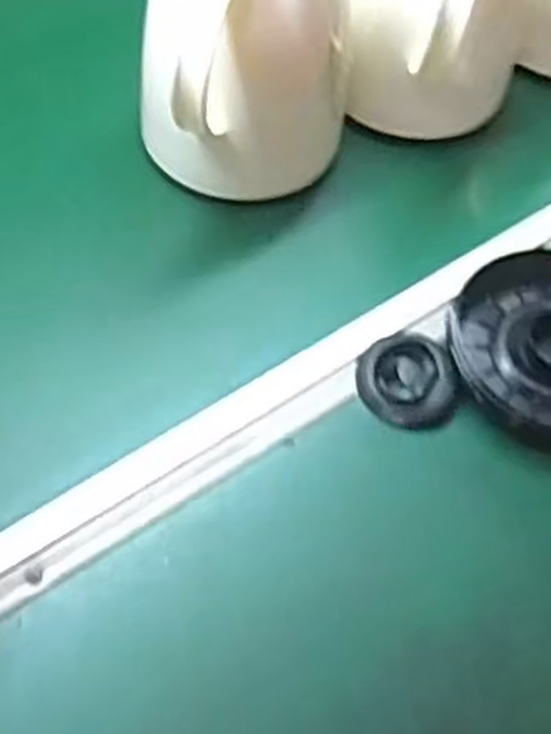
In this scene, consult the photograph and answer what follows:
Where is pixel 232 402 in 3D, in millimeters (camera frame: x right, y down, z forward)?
(-27, 22, 626)

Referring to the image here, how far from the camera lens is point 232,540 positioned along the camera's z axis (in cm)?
57.2

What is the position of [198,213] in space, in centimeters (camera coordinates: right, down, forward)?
(-5.6, -11.1, 71.3)

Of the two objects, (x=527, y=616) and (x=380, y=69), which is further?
(x=380, y=69)

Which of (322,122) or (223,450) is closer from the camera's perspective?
(223,450)

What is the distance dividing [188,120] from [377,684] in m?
0.34

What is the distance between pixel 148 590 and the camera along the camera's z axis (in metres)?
0.55

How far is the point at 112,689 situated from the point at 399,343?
27.4cm

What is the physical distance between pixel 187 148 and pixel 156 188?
52 mm

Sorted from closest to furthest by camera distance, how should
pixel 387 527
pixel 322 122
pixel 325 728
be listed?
1. pixel 325 728
2. pixel 387 527
3. pixel 322 122

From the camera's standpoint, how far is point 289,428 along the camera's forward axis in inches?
24.21

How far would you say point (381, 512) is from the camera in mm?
589

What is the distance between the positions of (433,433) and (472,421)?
2.6 centimetres

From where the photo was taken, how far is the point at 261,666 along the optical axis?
53.4 centimetres

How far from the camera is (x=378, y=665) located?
540mm

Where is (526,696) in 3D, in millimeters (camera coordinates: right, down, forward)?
(132, 174, 540)

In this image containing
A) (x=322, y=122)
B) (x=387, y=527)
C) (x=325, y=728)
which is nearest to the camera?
(x=325, y=728)

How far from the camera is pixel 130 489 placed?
58.7 cm

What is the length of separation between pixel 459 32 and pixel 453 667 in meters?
0.38

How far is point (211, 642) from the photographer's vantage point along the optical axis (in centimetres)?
53.9

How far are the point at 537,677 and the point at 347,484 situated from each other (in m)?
0.15

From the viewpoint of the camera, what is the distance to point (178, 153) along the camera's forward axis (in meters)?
0.68

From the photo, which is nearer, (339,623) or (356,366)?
(339,623)
